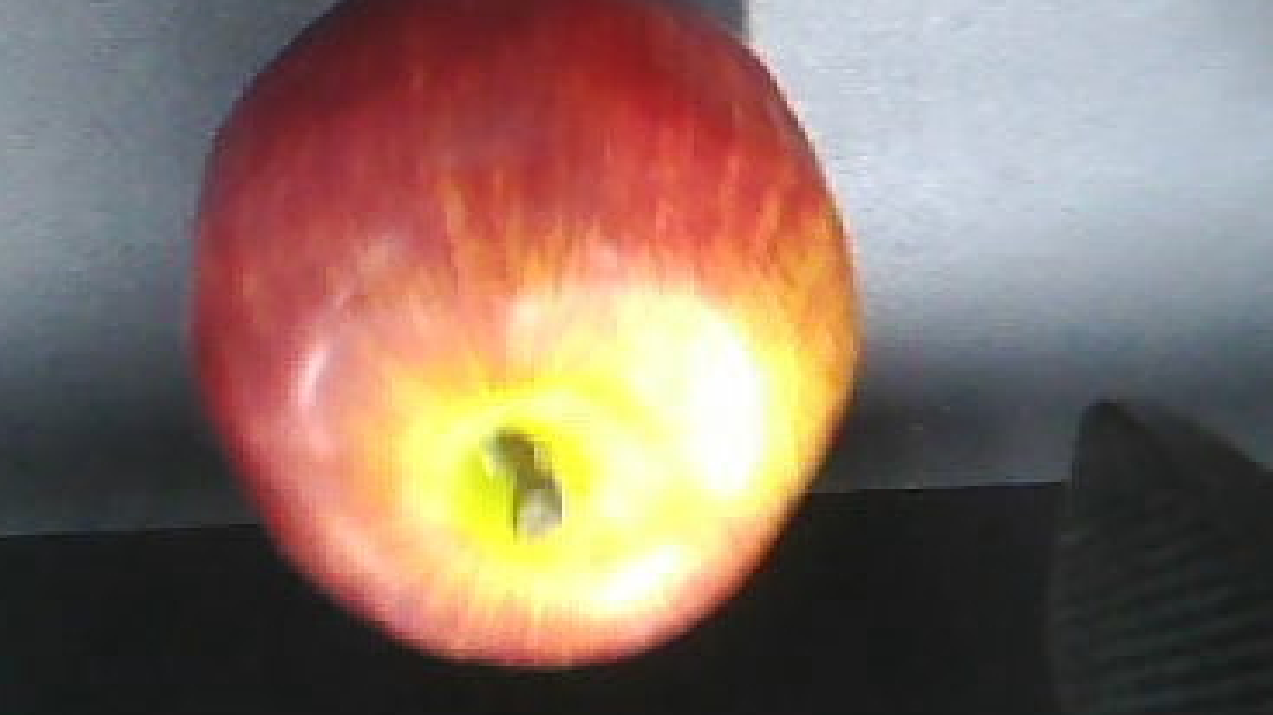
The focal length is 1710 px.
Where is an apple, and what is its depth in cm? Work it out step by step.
Pixel: (528, 293)
Edges: (227, 454), (814, 160)
Span in pixels = √((814 - 227)² + (454 - 160)²) = 657 px
Real span ≈ 6.7 cm
Distance from the camera = focal length × real span / span in pixels = 1710 × 6.7 / 657 = 17.4 cm
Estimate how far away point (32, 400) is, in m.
0.267
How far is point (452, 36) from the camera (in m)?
0.171
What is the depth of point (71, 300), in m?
0.262
